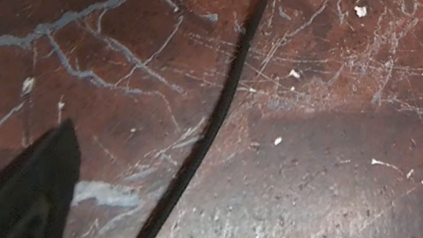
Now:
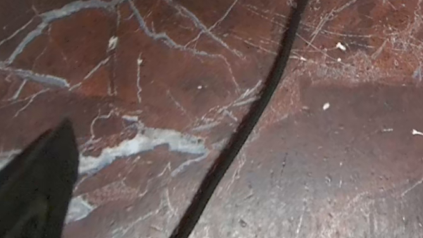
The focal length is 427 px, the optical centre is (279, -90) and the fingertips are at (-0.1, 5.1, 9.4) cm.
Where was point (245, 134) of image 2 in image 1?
[185, 181]
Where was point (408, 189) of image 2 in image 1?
[366, 224]
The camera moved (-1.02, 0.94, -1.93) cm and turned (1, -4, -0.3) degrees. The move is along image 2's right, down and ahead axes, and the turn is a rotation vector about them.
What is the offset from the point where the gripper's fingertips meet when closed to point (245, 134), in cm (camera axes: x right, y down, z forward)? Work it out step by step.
Match in image 1: (185, 181)
Lens distortion: small
With the camera's turn undone = (185, 181) rotated by (-1, 4, 0.3) degrees = (214, 188)
Parallax in y = 188 - 134 = 54 px
Pixels from centre = 188 - (-90) = 278 px
Depth = (focal length × move down - pixels from centre × move ahead) / parallax = (427 × 0.94 - 278 × (-1.93)) / 54 = (401.38 - (-536.54)) / 54 = 937.92 / 54 = 17.4 cm
Right of the camera ≈ -1.4 cm
Down from the camera ≈ 8.6 cm
From the fingertips = (right, down, depth) - fingertips = (-1.4, 8.6, 17.4) - (-0.1, 5.1, 9.4) = (-1.3, 3.5, 8.0) cm
Between the fingers? no
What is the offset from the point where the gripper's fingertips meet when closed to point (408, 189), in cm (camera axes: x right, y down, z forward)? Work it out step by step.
Match in image 1: (366, 224)
Lens distortion: small
With the camera's turn undone = (366, 224) rotated by (-1, 4, 0.3) degrees = (397, 242)
Parallax in y = 242 - 189 = 53 px
Pixels from centre = 242 - (-90) = 332 px
Depth = (focal length × move down - pixels from centre × move ahead) / parallax = (427 × 0.94 - 332 × (-1.93)) / 53 = (401.38 - (-640.76)) / 53 = 1042.14 / 53 = 19.7 cm
Right of the camera ≈ 5.9 cm
Down from the camera ≈ 12.1 cm
From the fingertips = (right, down, depth) - fingertips = (5.9, 12.1, 19.7) - (-0.1, 5.1, 9.4) = (6.0, 7.0, 10.3) cm
Between the fingers? no
